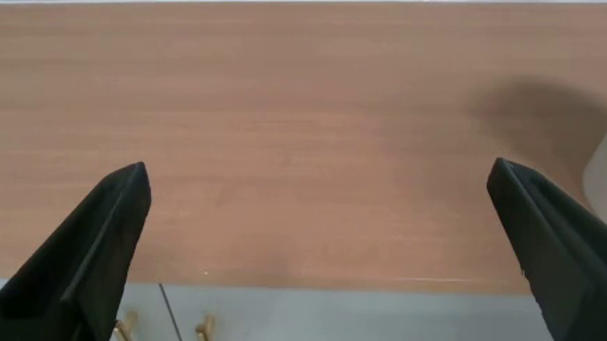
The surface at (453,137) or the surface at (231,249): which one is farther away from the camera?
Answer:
The surface at (453,137) is farther.
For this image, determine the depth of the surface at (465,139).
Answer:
51.3 cm or so.
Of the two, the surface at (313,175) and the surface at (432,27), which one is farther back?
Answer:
That would be the surface at (432,27).
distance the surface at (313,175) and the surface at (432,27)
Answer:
That's roughly 42.7 cm.
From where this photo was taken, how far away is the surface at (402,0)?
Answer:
It's about 84.6 cm away.
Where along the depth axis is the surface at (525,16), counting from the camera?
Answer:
Close to 79.6 cm.
